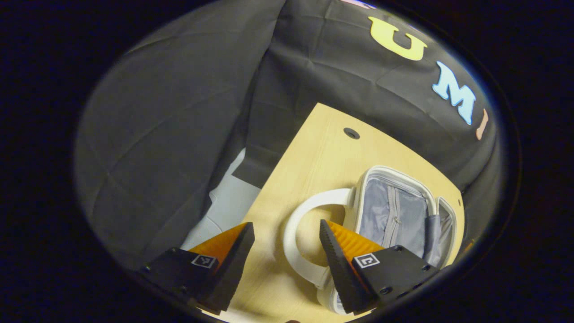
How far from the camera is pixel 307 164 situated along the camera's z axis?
11.50 inches

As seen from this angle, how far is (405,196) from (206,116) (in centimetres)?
74.8

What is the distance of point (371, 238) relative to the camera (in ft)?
0.528

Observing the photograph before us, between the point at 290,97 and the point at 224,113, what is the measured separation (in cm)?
38.3

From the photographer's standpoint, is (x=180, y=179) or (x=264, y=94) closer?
(x=180, y=179)

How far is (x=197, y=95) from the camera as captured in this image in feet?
1.342

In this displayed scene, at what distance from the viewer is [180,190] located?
534 millimetres

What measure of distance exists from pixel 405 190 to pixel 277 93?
0.816 metres

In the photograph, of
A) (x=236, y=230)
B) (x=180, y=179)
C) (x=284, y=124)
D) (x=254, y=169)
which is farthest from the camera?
(x=254, y=169)

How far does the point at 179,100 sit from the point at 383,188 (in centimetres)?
64.4

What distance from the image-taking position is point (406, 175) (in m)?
0.215

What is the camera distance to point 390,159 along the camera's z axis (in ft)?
1.265

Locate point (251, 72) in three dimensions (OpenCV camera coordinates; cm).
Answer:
(-19.5, -56.4, 60.7)

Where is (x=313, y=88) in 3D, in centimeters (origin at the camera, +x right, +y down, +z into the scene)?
(14.2, -45.7, 66.2)

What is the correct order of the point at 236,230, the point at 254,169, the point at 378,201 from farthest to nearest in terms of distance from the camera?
the point at 254,169
the point at 378,201
the point at 236,230

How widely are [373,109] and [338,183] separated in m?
0.601

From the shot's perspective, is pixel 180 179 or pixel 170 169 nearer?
pixel 170 169

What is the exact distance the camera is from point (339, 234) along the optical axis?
0.343ft

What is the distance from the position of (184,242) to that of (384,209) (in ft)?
3.514

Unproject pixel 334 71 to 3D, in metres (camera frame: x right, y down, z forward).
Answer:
(0.243, -0.536, 0.555)

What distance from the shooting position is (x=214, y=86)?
45.9cm

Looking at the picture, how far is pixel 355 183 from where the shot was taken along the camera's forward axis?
0.281m

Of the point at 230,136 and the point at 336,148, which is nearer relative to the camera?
the point at 336,148
